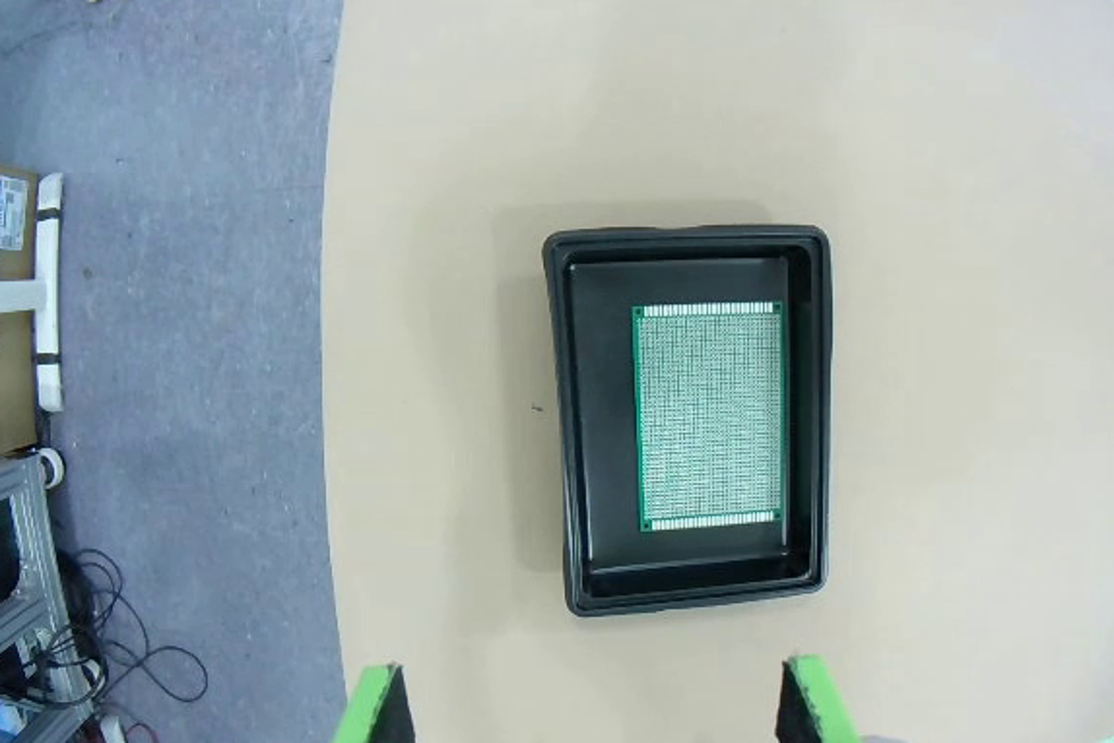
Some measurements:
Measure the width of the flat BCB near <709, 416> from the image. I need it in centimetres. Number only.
7.9
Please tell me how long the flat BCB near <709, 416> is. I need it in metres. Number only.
0.119
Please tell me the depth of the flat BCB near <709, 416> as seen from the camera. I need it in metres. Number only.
0.360
